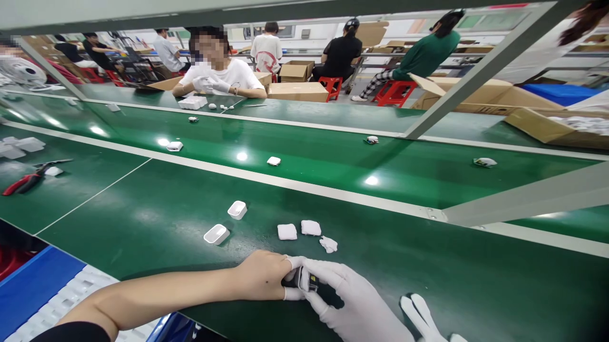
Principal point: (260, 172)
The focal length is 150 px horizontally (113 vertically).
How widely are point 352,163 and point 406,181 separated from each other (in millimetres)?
157

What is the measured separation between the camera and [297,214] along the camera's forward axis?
36.3 cm

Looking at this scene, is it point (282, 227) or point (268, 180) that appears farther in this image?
point (268, 180)

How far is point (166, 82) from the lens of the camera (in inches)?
57.55

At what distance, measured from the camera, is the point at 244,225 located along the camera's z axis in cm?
34.8

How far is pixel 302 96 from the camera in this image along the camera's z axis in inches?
49.26

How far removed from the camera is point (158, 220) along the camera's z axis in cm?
37.0

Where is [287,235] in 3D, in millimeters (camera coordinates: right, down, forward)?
(56, 175, 314)

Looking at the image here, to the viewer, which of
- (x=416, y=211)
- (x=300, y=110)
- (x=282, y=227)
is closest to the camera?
(x=282, y=227)

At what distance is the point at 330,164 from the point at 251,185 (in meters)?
0.275

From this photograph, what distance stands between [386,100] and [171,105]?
2875 mm

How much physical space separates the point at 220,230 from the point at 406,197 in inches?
19.08

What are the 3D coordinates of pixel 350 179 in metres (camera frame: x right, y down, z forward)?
(0.269, 0.030, 0.450)

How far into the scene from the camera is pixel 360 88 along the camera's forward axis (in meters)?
3.603

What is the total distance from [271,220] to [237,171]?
0.739 feet

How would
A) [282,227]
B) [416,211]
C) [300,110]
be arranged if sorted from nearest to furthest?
[282,227] → [416,211] → [300,110]

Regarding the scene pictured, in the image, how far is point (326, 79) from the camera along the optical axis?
2274 mm

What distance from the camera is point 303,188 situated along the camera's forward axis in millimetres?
421

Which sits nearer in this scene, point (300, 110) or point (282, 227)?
point (282, 227)

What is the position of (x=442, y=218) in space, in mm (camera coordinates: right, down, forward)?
(427, 144, 354)

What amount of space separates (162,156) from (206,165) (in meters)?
0.178

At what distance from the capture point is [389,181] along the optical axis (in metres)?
0.442

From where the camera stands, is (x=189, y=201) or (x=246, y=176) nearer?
(x=189, y=201)
